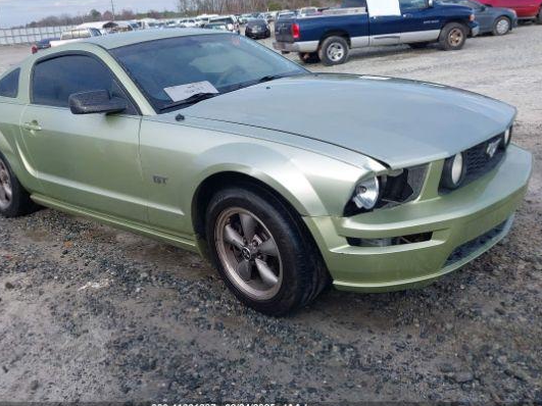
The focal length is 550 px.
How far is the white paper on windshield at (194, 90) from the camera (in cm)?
360.2
